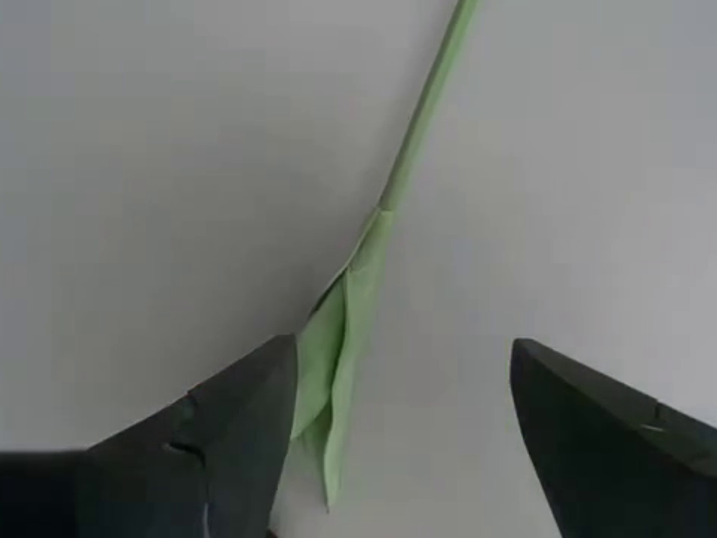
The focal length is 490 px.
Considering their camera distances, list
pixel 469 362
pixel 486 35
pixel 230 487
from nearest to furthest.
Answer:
pixel 230 487 → pixel 486 35 → pixel 469 362

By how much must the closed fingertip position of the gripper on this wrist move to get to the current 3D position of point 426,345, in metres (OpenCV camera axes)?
(0.009, 0.004, 0.036)

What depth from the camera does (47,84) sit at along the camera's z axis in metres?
0.12

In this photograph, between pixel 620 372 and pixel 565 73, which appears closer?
pixel 565 73

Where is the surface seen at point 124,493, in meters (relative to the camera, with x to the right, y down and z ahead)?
(-0.020, 0.019, 0.041)

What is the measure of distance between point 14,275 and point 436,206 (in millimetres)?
115

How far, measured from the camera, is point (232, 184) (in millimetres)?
127

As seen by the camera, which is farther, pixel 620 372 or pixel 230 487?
pixel 620 372

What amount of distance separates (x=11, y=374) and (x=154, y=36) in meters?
0.10

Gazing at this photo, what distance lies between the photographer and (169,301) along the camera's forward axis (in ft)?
0.44

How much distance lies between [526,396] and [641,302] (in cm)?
7.8

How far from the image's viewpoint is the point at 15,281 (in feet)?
0.42

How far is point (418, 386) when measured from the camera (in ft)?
0.48

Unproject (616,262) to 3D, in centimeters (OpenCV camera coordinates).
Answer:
(7.9, -0.2, 14.6)

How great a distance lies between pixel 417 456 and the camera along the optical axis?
0.15 meters

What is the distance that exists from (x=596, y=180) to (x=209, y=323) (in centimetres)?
11.8

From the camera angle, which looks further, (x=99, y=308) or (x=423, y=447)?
(x=423, y=447)

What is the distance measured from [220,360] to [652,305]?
0.13 metres

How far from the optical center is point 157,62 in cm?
11.8

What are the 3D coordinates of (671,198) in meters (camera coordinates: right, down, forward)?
(0.094, -0.021, 0.143)

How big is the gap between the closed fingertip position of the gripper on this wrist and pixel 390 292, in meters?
0.03

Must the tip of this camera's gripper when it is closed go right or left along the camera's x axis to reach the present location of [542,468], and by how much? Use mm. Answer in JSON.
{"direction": "right", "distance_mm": 24}

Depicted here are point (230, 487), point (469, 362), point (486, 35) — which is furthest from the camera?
point (469, 362)

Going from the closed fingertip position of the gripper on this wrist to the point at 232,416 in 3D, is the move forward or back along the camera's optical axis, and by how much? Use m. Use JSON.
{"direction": "back", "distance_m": 0.042}

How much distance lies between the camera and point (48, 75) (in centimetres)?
11.6

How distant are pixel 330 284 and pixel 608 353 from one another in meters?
0.09

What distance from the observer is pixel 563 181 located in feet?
0.45
